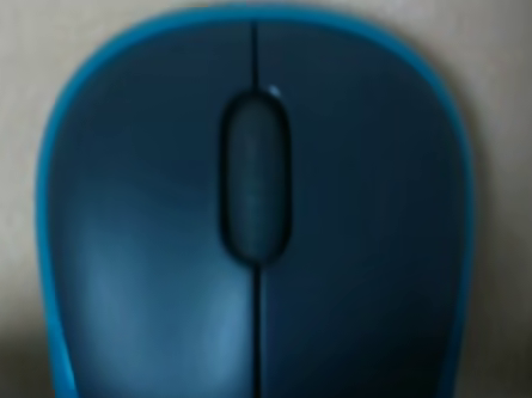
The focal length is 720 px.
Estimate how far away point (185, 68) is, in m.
0.099
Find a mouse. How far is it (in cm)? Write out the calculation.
Pixel: (254, 190)
Opposite edges: (38, 253), (472, 253)
Size in the image = 472 - 38 = 434 px
Physical size: about 6.1 cm
Depth = focal length * physical size / size in the image = 720 * 6.1 / 434 = 10.1 cm
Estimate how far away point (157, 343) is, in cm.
9.5
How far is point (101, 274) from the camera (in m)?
0.096
